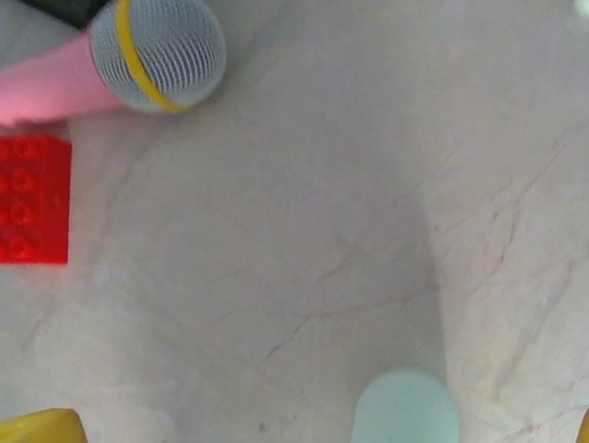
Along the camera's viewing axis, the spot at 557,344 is 19.0 cm out.
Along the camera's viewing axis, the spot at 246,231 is 23.1 cm out.
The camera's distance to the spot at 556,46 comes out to 20.5 cm.
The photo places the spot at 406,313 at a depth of 20.7 cm.
